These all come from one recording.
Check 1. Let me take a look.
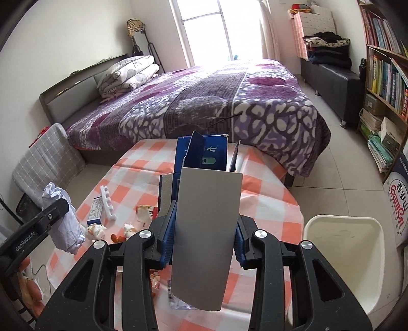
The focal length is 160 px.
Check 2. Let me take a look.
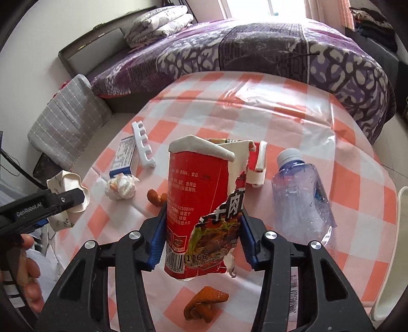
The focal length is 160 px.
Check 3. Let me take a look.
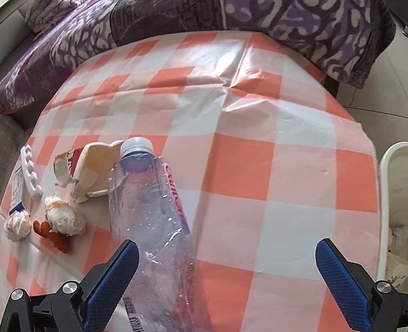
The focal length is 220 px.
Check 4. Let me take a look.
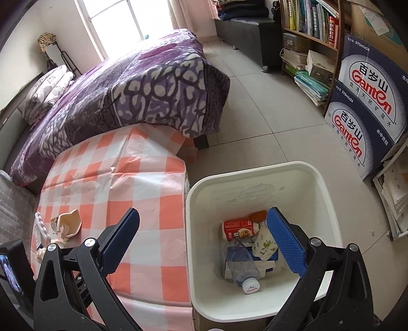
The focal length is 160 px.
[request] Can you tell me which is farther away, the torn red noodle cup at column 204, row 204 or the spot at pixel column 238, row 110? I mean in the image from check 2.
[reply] the spot at pixel column 238, row 110
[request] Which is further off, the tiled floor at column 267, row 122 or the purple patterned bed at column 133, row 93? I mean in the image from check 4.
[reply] the tiled floor
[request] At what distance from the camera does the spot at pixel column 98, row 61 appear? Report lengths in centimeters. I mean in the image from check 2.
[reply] 106.9 cm
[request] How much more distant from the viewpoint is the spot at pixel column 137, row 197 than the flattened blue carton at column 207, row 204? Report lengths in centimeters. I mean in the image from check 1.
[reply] 29.3 cm
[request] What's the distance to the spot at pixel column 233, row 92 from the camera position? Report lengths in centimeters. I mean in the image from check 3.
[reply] 22.5 cm
